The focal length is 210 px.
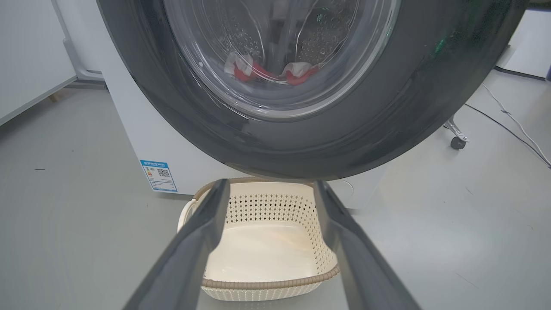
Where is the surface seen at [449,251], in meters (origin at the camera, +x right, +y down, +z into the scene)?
(0.460, 0.229, 0.544)

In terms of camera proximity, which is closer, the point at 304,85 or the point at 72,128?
the point at 304,85

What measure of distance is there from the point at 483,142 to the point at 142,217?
149.0 cm

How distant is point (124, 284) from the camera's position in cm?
41.4

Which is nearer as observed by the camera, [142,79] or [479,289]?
[142,79]

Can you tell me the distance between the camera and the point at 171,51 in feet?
1.100

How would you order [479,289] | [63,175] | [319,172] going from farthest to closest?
[63,175], [479,289], [319,172]

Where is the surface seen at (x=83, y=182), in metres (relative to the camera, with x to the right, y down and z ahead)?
(-0.566, 0.050, 0.600)

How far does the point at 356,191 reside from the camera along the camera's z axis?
21.02 inches

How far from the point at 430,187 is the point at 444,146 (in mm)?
357

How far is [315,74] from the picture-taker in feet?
1.274

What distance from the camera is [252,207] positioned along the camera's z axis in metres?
0.519

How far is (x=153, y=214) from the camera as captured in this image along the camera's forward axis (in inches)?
21.45

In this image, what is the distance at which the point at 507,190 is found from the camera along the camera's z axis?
0.756 meters

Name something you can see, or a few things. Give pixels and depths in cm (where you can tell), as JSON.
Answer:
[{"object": "blue label", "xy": [158, 175], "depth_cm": 52.4}, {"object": "door", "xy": [301, 146]}]

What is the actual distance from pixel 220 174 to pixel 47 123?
0.857 meters

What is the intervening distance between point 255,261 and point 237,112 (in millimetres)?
328

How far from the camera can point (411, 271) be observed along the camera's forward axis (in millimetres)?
492
